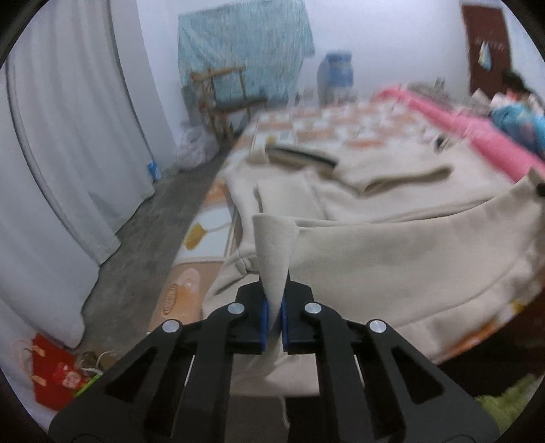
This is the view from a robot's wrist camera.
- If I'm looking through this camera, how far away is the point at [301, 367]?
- 5.1 in.
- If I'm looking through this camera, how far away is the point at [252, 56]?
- 62.6 in.
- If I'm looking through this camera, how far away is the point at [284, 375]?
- 5.1 in.
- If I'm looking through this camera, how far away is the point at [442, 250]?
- 6.3 in.
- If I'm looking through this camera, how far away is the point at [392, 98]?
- 25.3 in.
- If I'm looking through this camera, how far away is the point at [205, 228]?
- 11.0 in.
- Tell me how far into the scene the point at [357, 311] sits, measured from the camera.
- 5.3 in.
